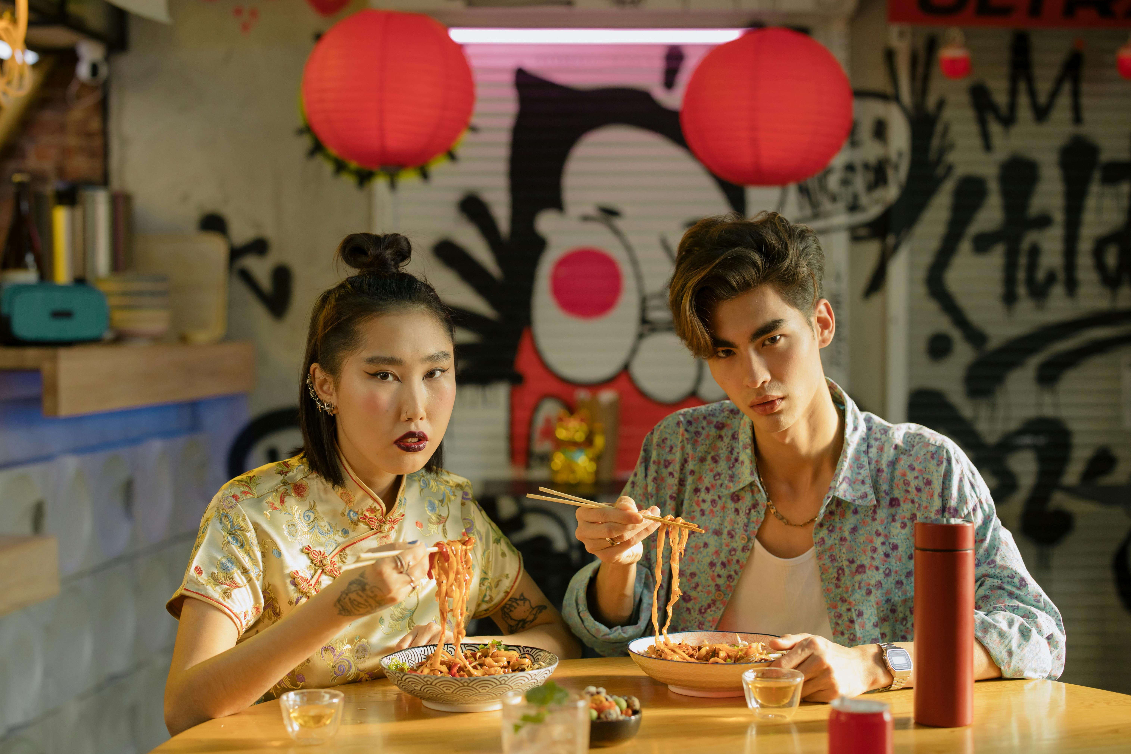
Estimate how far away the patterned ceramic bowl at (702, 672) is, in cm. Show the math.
Edges: (634, 661), (771, 661)
Physical size ≈ 22.0 cm
Size in the image = 771 − 634 = 137 px
Focal length ≈ 980 px
Distance from the camera = focal length × physical size / size in the image = 980 × 22.0 / 137 = 157.4 cm
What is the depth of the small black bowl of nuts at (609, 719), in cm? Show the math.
Edges: (603, 687), (603, 746)
Physical size ≈ 8.3 cm
Size in the image = 746 − 687 = 59 px
Distance from the camera = focal length × physical size / size in the image = 980 × 8.3 / 59 = 137.9 cm
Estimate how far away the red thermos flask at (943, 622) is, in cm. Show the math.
Edges: (943, 519), (943, 726)
Physical size ≈ 29.6 cm
Size in the image = 726 − 519 = 207 px
Distance from the camera = focal length × physical size / size in the image = 980 × 29.6 / 207 = 140.1 cm
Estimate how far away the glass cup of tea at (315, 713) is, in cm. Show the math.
Edges: (279, 703), (343, 703)
Physical size ≈ 9.0 cm
Size in the image = 343 − 279 = 64 px
Distance from the camera = focal length × physical size / size in the image = 980 × 9.0 / 64 = 137.8 cm
